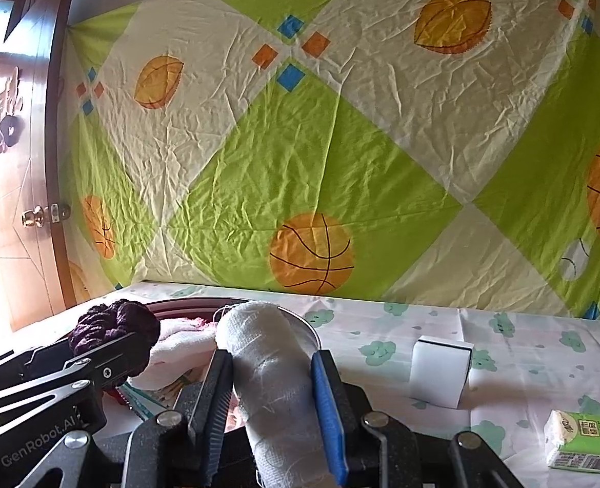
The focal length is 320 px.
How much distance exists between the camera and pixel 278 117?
1.566 ft

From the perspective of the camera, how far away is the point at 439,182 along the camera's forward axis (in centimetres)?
41.9

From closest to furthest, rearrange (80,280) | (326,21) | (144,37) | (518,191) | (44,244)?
(518,191)
(326,21)
(144,37)
(44,244)
(80,280)

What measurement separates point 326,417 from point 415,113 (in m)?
0.44

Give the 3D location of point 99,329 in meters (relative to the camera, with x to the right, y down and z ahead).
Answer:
(-0.108, 0.044, 0.141)

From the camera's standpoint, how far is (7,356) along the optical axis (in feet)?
0.37

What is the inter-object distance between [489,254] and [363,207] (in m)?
0.21

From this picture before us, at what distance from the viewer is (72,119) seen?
0.66 metres

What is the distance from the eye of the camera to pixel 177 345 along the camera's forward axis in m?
0.21

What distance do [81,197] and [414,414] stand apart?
2.843 ft

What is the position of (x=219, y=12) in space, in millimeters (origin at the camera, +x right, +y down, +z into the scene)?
(-138, -451, 471)

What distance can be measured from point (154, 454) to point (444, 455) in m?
0.07

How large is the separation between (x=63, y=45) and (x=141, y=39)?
41.1cm

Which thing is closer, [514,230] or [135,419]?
[135,419]

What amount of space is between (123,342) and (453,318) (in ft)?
1.41

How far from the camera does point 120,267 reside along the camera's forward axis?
2.287 ft

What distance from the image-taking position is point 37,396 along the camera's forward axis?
0.232 feet

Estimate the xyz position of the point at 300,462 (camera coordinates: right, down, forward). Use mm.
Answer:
(2, 69, 83)

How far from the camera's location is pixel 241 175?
52.1cm

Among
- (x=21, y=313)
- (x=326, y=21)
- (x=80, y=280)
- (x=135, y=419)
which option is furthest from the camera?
(x=21, y=313)

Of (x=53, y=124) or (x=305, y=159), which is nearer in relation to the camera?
(x=305, y=159)

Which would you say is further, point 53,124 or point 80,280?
point 80,280

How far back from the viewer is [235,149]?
51.5 centimetres
